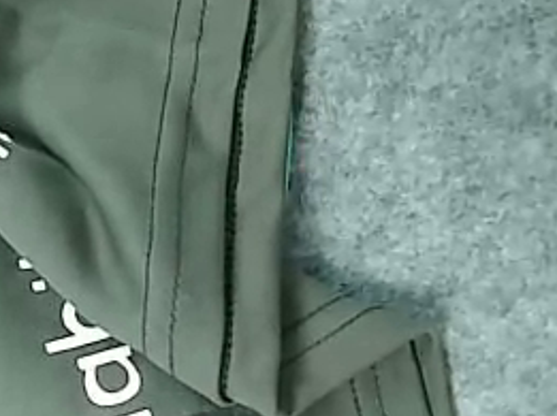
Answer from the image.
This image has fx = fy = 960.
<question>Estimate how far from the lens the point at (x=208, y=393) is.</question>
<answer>From where the picture was taken, the point at (x=208, y=393) is about 21.6 cm away.</answer>
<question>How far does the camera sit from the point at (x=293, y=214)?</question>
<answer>By my estimate, the point at (x=293, y=214) is 24.5 cm from the camera.</answer>
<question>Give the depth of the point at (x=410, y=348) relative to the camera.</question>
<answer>Looking through the camera, the point at (x=410, y=348) is about 24.1 cm away.</answer>
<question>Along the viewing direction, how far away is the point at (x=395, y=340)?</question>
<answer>The point at (x=395, y=340) is at a depth of 23.1 cm.</answer>
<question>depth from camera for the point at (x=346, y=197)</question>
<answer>The camera is separated from the point at (x=346, y=197) by 24.4 cm.</answer>
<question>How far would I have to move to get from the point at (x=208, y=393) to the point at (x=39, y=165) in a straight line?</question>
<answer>Measured in 3D, the distance from the point at (x=208, y=393) to the point at (x=39, y=165) is 6.5 cm.</answer>
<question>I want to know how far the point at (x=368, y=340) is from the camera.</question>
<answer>The point at (x=368, y=340) lies at roughly 23.1 cm from the camera.</answer>
